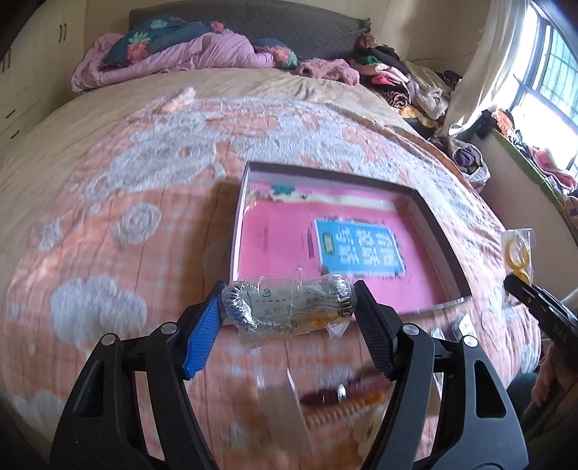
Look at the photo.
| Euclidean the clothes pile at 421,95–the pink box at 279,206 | 1691 mm |
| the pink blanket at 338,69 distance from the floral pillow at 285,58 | 344 mm |
